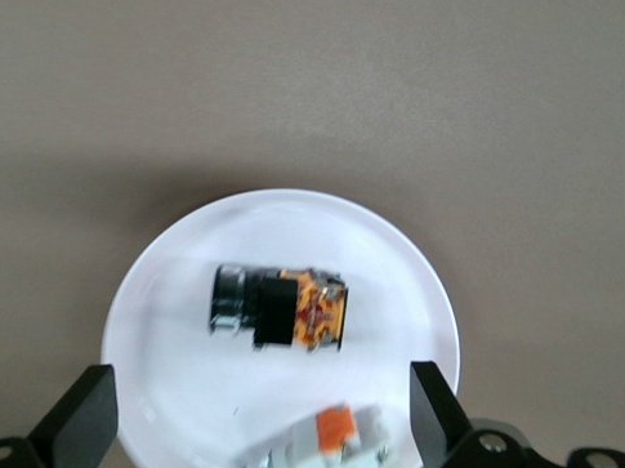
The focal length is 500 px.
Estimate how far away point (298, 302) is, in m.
0.25
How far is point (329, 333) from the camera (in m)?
0.25
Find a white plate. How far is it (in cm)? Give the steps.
Pixel: (205, 400)
Edges: (103, 343), (458, 343)
Size in pixels = 458 − 103 = 355 px
True size ≈ 18.7 cm
Depth = focal length × true size ÷ size in pixels = 500 × 18.7 ÷ 355 = 26.3 cm
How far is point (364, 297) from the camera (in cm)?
27.0
